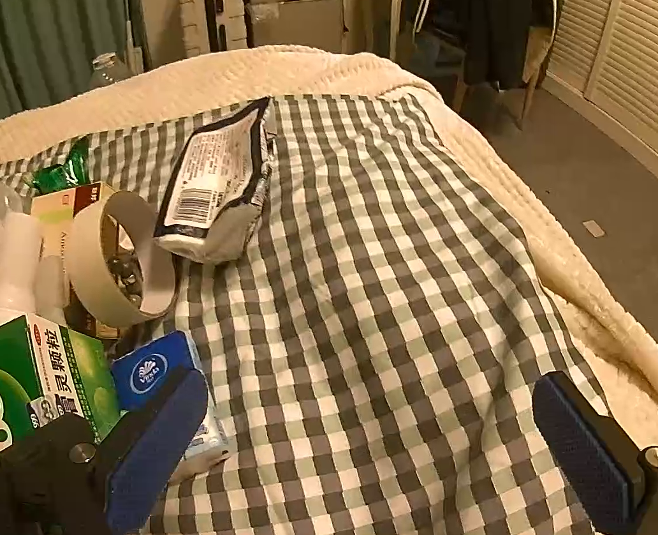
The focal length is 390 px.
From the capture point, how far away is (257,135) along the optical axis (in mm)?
258

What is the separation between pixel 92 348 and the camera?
18.3cm

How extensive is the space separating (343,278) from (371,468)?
0.107m

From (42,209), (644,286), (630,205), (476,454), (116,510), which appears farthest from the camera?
(630,205)

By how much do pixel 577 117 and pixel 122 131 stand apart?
2.189m

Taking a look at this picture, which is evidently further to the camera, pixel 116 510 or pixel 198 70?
pixel 198 70

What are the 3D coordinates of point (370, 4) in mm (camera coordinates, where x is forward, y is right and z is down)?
(1655, 174, -1318)

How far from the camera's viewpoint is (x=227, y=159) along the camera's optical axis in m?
0.281

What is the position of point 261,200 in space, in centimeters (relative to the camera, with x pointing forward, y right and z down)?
(23.0, -4.1, -4.0)

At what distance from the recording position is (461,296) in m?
0.204

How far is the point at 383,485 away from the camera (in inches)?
6.59

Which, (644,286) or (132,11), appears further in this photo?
(132,11)

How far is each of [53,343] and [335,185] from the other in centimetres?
20.8

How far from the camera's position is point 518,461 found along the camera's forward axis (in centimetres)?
13.8

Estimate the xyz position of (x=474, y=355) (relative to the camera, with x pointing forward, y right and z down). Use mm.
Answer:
(180, 70, 44)

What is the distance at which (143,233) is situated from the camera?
0.270m

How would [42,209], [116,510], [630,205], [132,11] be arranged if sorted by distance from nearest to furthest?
[116,510] < [42,209] < [630,205] < [132,11]

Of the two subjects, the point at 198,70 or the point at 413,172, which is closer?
the point at 413,172

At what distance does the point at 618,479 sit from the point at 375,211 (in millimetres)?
220

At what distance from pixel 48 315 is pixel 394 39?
1786 millimetres

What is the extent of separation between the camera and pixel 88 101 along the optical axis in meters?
0.429

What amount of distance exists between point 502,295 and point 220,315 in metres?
0.164

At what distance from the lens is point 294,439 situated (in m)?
0.186
